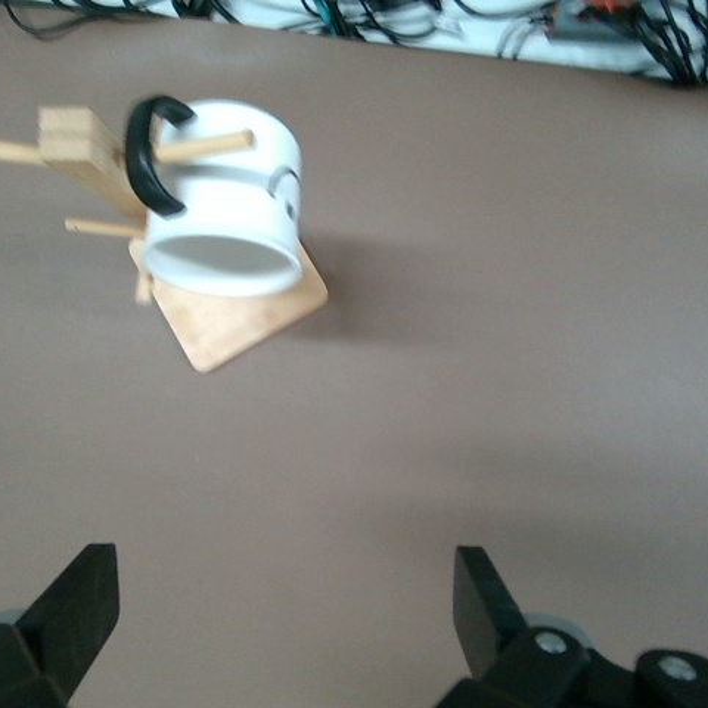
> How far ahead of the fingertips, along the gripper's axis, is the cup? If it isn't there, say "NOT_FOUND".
0.153 m
